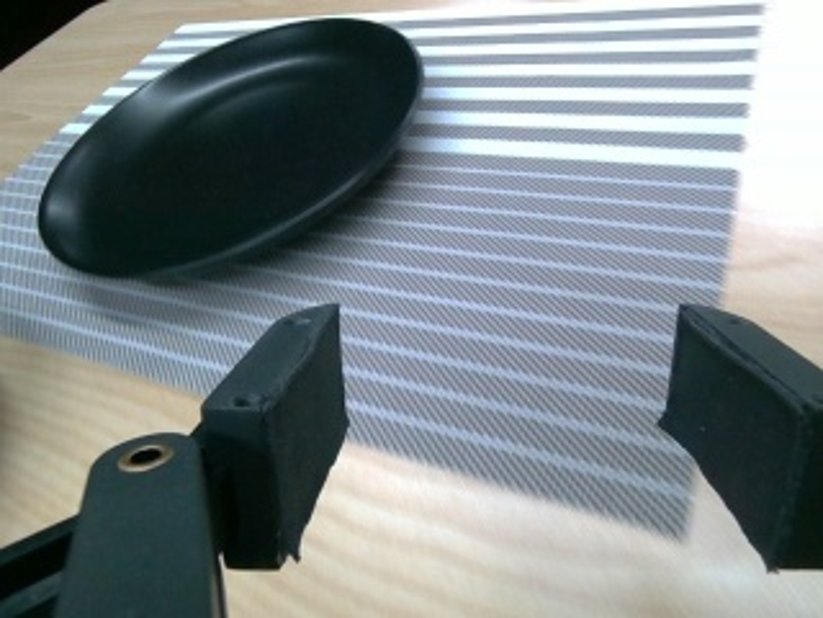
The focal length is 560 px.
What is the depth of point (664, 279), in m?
0.205
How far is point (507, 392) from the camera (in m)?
0.193
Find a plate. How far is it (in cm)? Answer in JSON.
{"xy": [248, 140], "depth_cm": 32.1}
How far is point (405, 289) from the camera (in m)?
0.232
